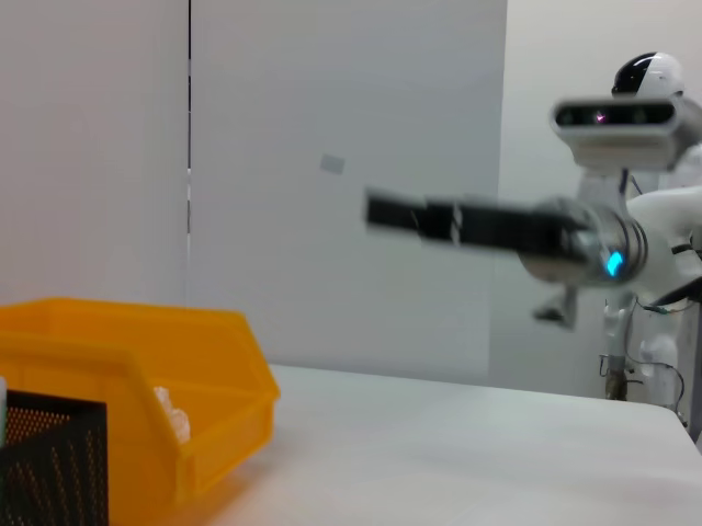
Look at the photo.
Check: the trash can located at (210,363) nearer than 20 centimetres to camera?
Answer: No.
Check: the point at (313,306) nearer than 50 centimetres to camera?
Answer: No.
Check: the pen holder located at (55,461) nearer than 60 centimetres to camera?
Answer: Yes.
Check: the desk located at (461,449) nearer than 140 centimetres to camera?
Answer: Yes.
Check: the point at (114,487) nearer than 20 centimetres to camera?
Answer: No.
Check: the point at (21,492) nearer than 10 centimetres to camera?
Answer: No.
